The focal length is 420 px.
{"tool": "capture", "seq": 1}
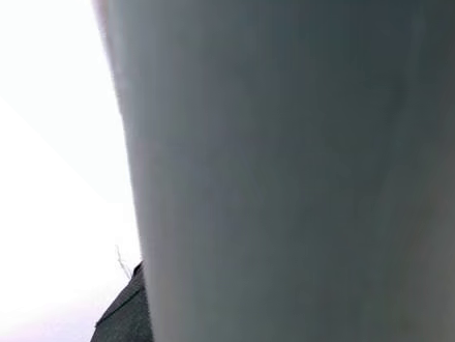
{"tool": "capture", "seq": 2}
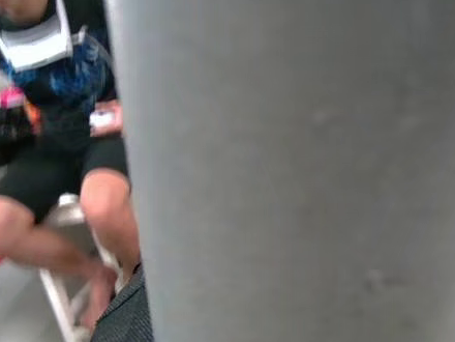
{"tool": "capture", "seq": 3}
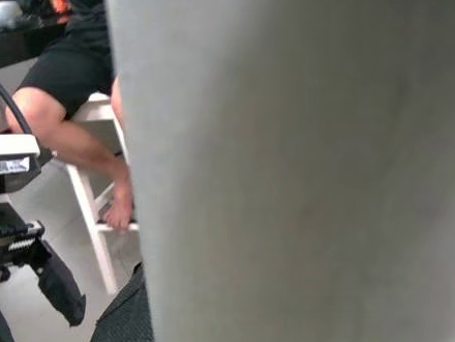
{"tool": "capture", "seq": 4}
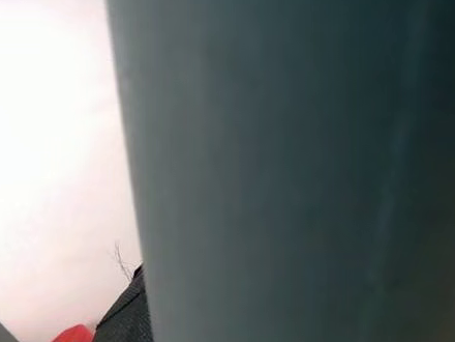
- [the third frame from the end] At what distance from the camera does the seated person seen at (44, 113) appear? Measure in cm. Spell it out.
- One hundred eight centimetres.
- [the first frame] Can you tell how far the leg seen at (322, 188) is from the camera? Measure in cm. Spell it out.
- Four centimetres.
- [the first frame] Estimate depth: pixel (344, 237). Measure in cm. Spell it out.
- Five centimetres.
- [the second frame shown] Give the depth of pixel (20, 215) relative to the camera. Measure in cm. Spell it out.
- Ninety-six centimetres.
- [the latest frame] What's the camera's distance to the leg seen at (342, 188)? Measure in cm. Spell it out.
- Five centimetres.
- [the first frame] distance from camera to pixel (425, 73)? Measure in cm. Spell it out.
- Four centimetres.
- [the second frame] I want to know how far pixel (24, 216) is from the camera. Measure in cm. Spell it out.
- Ninety-six centimetres.
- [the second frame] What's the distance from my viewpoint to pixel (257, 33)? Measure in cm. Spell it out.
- Five centimetres.
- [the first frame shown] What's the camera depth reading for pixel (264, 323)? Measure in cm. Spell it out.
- Five centimetres.
